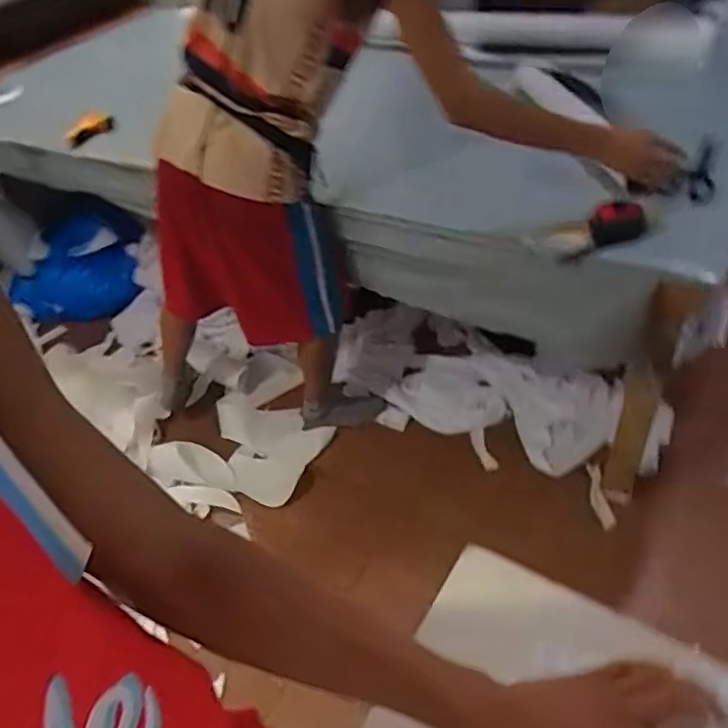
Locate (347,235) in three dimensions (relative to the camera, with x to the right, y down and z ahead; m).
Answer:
(-0.035, -0.274, 1.344)

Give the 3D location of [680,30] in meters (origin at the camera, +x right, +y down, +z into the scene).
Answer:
(0.690, -0.727, 1.377)

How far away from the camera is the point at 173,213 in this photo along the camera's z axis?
128.2 cm

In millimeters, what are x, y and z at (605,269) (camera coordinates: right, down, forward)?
(432, -169, 1129)

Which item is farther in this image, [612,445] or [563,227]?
[612,445]

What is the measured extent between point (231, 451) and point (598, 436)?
1.00 metres

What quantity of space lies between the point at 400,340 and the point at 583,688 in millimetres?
1560

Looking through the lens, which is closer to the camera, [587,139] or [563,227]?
[587,139]

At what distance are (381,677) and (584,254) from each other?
908 mm

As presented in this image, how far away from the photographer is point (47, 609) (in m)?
0.23

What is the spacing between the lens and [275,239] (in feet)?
4.18

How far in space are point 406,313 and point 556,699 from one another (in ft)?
5.68

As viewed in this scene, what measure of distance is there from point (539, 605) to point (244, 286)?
0.99 metres

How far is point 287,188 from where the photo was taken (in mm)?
1213

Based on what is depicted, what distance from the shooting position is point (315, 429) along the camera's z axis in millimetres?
1814

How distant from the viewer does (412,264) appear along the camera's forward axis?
1.34 meters

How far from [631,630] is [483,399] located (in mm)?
1325

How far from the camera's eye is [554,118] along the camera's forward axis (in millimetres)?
1061

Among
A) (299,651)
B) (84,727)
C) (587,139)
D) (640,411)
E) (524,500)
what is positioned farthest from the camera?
(524,500)

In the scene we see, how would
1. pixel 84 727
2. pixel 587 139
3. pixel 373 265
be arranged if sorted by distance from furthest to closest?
pixel 373 265
pixel 587 139
pixel 84 727

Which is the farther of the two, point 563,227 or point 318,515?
point 318,515

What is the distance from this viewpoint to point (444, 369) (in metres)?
1.91

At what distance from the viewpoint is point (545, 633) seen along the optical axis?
499 millimetres
